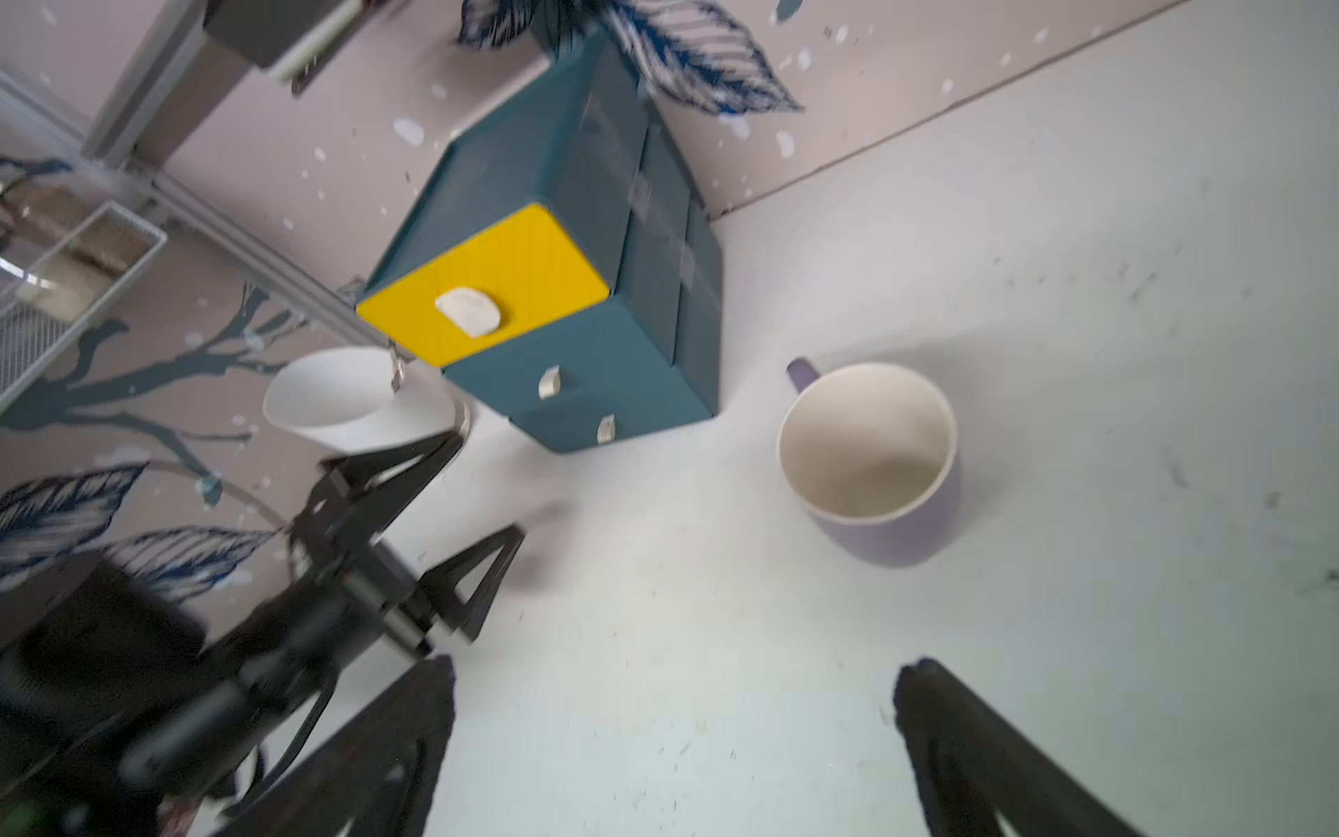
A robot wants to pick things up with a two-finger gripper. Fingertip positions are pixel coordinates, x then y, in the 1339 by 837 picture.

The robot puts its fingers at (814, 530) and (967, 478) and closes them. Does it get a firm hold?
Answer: Yes

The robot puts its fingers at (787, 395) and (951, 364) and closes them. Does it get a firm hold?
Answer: No

